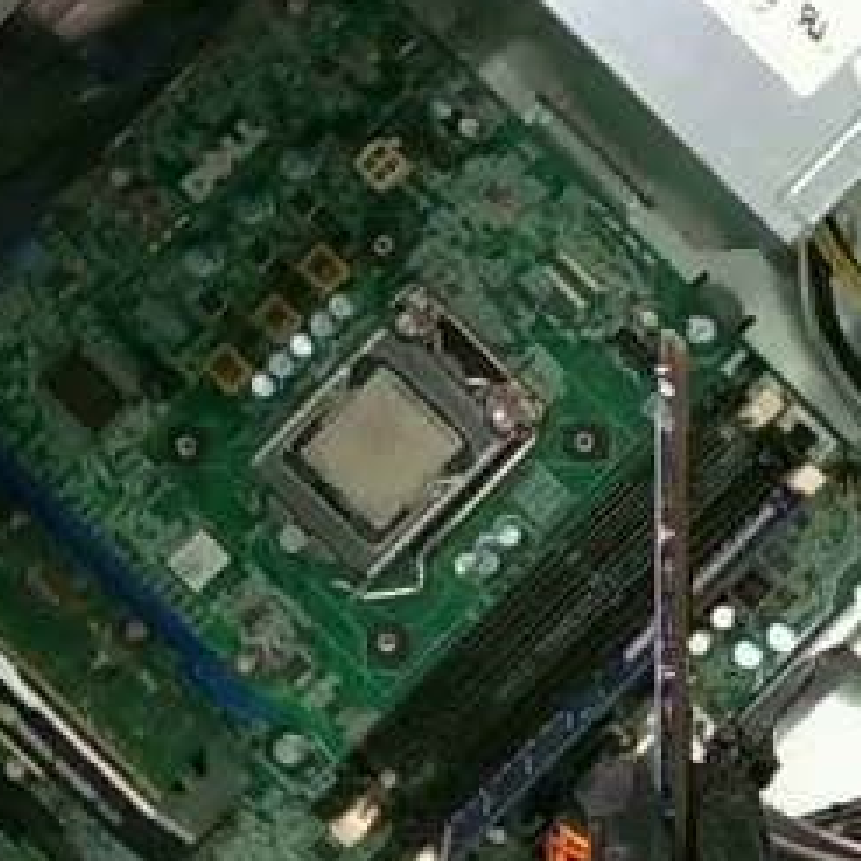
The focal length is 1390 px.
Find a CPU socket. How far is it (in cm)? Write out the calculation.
Position in the image: (425, 418)
Endpoints: (306, 530), (484, 352)
Span in pixels = √((484 − 306)² + (530 − 352)²) = 252 px
Actual span ≈ 6.6 cm
Distance = focal length × actual span ÷ span in pixels = 1390 × 6.6 ÷ 252 = 36.4 cm
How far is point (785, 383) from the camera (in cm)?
37.4
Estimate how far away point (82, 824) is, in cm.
36.7
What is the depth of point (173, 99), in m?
0.370
